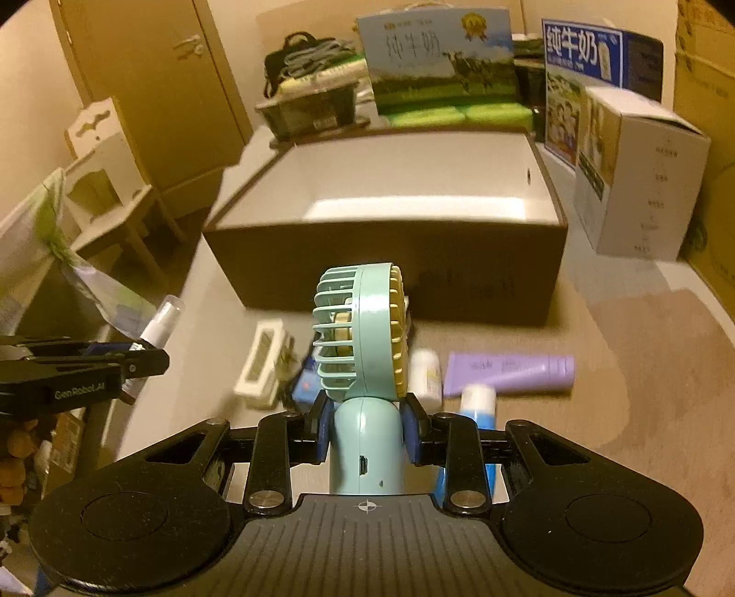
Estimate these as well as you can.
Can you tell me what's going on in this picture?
A black gripper holds a mint-green handheld fan over a table with an open box, a purple tube, bottles and cartons, while another gripper at the left holds a small bottle.
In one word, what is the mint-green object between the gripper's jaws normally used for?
Cooling
Looking at this photo, what's the depth of the mint-green hand fan near x=361, y=340 (centimetres)? Number only.
11.8
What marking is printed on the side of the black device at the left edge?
The text "GenRobot.AI"
